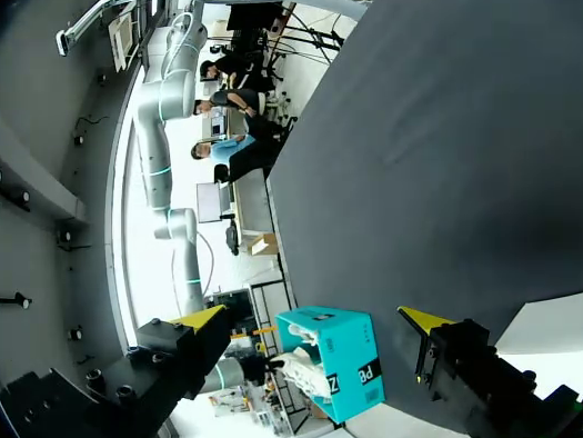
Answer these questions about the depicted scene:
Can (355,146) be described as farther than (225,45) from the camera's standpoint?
No

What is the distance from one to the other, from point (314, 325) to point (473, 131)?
0.56 meters

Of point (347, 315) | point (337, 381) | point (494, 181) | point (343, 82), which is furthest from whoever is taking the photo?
point (347, 315)

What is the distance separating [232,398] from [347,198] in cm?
360.7

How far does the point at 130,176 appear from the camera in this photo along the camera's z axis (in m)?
3.07

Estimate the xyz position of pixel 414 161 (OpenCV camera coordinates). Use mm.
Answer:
(219, -104, 372)

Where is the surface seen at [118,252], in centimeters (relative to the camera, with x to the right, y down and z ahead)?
(-234.1, 43.6, 249.9)

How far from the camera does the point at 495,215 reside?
0.23 metres

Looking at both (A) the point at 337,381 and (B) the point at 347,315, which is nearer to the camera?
(A) the point at 337,381

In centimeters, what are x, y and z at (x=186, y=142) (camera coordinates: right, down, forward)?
(-179.9, -127.4, 353.9)

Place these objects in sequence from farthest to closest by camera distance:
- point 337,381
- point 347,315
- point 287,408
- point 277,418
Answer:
point 287,408 → point 277,418 → point 347,315 → point 337,381

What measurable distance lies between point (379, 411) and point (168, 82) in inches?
111.17

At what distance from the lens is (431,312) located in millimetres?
357

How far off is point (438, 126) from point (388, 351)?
1.676 ft

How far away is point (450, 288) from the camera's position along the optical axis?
317 mm

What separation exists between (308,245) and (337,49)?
4.026 ft

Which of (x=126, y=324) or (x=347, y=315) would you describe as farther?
(x=126, y=324)

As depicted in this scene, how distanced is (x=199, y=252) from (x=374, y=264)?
3.09 m

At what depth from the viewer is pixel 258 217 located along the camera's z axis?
3.74 m

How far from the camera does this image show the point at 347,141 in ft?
1.83

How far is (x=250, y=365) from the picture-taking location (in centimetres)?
64.1

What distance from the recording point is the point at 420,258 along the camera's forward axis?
1.252 feet

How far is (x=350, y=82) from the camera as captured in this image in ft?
1.65
